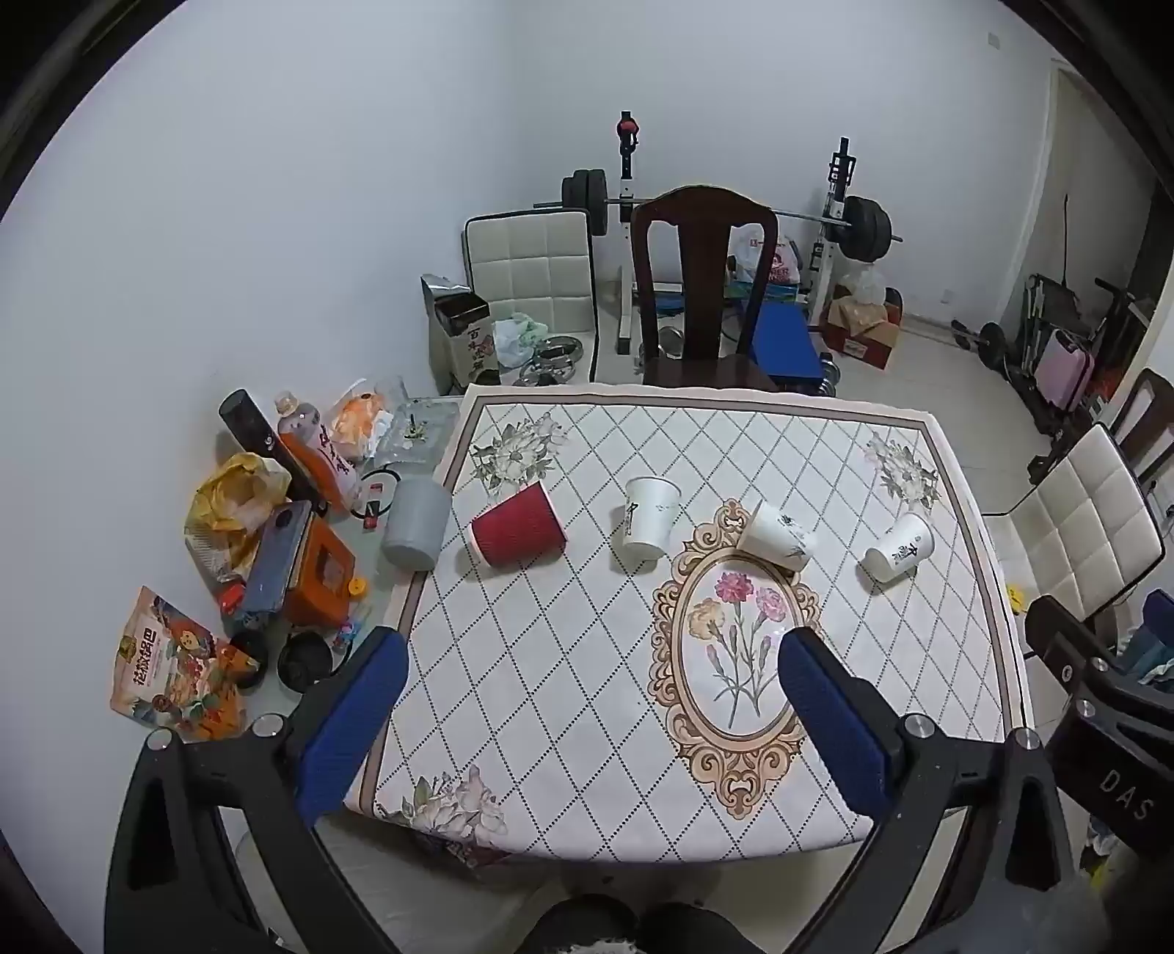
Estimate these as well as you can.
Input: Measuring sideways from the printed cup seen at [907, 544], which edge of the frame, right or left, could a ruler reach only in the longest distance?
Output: left
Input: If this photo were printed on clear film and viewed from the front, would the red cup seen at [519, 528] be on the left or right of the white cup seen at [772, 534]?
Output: left
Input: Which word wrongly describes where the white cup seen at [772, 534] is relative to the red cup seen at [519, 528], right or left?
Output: left
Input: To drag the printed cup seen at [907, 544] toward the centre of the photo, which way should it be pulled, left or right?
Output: left
